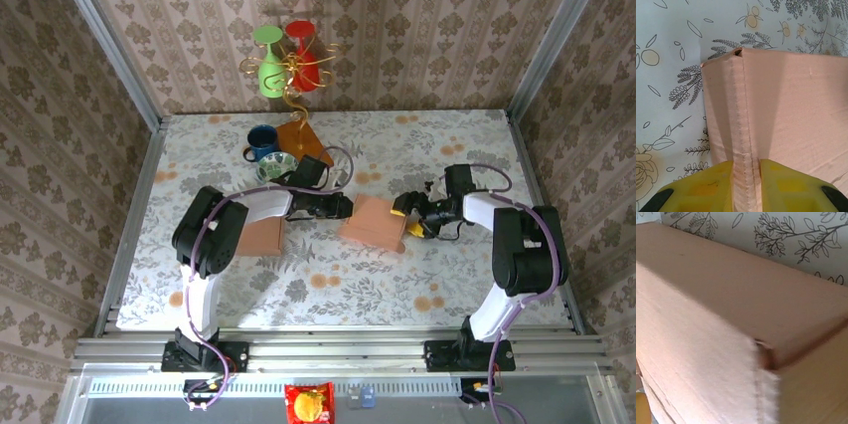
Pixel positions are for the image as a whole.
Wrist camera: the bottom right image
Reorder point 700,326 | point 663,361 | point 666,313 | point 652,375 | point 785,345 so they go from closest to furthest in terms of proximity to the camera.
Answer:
1. point 785,345
2. point 700,326
3. point 666,313
4. point 663,361
5. point 652,375

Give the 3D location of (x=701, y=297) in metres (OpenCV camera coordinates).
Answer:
(-0.012, -0.006, 0.088)

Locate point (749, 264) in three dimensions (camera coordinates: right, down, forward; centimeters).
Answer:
(0.3, -2.1, 10.9)

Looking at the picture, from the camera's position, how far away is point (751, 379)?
7.5cm

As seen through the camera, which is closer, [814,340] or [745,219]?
[814,340]

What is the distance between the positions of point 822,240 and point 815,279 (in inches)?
0.56

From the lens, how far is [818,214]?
0.092 meters

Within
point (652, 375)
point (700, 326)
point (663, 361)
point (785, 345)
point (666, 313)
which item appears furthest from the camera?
point (652, 375)

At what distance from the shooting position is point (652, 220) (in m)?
0.189

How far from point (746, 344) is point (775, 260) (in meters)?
0.057

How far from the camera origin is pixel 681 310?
97 mm

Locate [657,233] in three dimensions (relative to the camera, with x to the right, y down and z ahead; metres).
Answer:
(-0.046, -0.047, 0.155)

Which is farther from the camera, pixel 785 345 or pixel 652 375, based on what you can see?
pixel 652 375

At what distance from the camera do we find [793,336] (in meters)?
0.068

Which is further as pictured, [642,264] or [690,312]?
[642,264]

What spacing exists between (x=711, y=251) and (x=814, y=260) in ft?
0.156

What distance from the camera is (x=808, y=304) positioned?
0.263 ft

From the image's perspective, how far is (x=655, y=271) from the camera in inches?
4.25

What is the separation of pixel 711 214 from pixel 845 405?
0.103 m

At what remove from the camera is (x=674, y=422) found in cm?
18.0

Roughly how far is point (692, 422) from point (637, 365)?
0.083 metres

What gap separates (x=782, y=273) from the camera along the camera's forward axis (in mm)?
100

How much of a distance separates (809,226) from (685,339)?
0.060m
